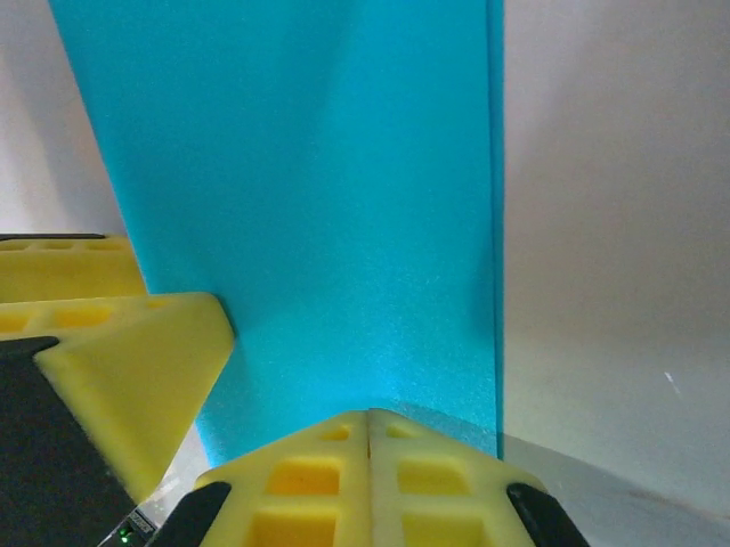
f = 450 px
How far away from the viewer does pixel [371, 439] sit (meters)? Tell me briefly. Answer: 0.077 meters, roughly.
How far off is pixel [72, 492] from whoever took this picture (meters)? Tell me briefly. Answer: 0.076 meters, roughly.
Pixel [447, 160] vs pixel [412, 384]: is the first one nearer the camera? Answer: Yep
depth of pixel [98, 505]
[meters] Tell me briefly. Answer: 0.079 meters.
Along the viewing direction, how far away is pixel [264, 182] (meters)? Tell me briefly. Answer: Approximately 0.092 meters.
